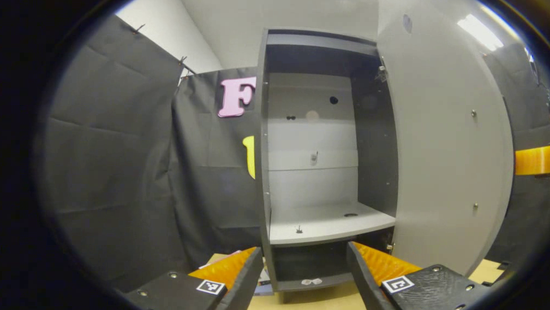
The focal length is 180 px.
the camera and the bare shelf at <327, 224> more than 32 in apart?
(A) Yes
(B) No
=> B
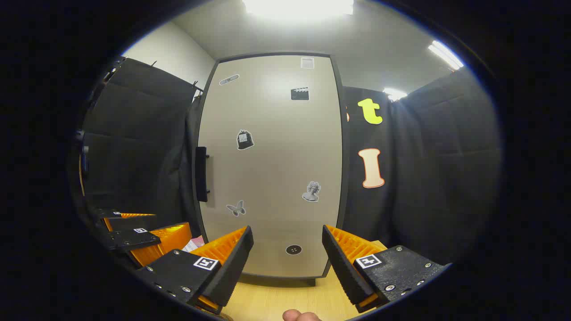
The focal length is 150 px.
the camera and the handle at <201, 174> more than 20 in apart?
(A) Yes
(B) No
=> B
